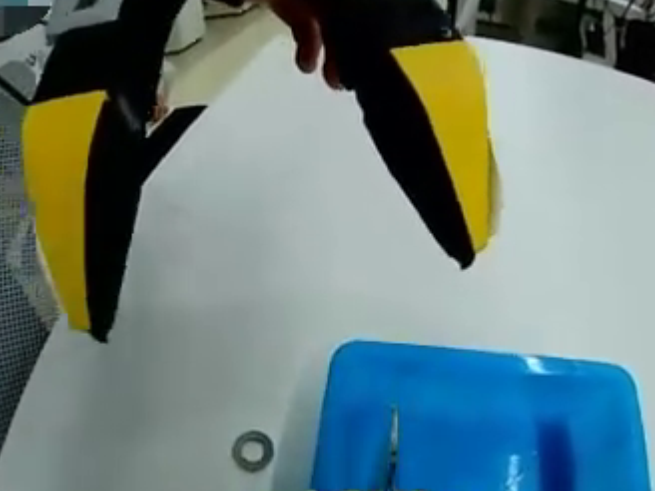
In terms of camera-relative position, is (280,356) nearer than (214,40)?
Yes

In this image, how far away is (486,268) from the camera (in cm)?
24.6

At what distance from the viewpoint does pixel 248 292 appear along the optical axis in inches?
9.53

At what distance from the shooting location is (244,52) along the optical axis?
2.714 meters

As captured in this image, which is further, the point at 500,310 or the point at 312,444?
the point at 500,310

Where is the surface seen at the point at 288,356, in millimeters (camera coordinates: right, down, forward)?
(-21, 56, 210)

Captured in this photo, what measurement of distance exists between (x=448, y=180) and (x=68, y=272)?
7.5 centimetres

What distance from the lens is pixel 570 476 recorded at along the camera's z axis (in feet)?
0.471

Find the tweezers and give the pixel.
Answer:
[392, 456]

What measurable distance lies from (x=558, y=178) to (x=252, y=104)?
0.304 meters

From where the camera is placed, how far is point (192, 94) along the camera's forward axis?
2.249 metres

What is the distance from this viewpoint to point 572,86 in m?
0.469

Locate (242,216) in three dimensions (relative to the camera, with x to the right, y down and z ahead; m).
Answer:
(-0.059, -0.021, 0.291)

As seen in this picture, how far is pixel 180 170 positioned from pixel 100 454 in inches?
9.29

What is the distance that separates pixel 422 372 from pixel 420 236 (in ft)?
0.431

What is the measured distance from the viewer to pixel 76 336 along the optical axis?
22.6 cm

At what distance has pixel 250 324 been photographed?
22.6 cm

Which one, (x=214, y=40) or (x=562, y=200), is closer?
(x=562, y=200)
